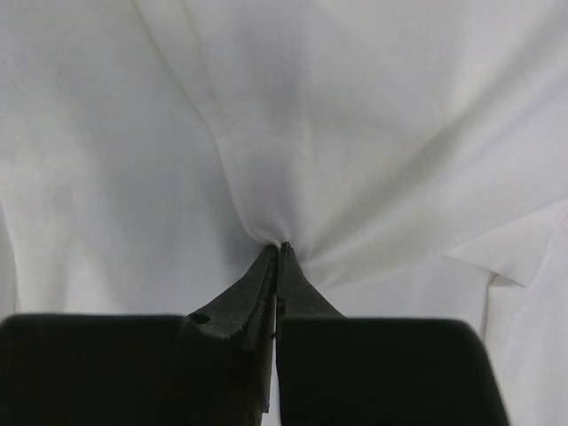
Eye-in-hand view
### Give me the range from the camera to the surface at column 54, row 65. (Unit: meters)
The surface at column 54, row 65 sits about 0.10 m away.

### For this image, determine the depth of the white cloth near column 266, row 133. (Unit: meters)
Roughly 0.12 m from the viewpoint.

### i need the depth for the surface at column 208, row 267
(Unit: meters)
I'd say 0.15 m.

